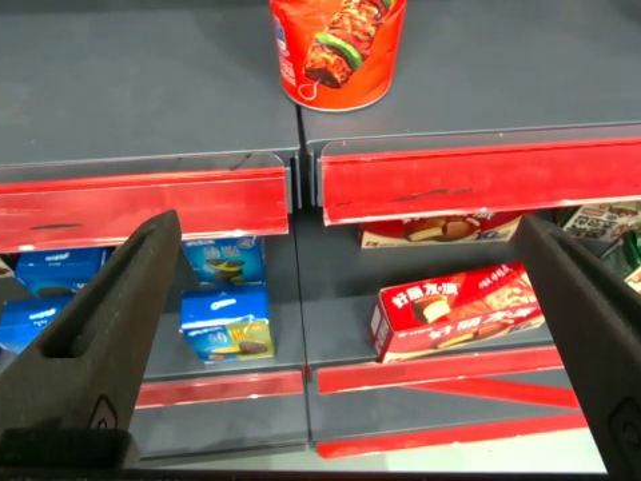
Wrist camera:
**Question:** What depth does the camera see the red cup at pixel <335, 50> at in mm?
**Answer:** 237

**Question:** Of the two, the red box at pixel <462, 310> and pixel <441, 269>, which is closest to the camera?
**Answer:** red box at pixel <462, 310>

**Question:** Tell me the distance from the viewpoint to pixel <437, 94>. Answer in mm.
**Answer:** 276

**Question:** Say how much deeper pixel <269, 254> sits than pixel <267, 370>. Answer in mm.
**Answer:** 94

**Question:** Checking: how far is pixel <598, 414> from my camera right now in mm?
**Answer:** 90

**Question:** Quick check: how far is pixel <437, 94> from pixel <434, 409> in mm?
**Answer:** 824

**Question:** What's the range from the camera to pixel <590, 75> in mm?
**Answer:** 283

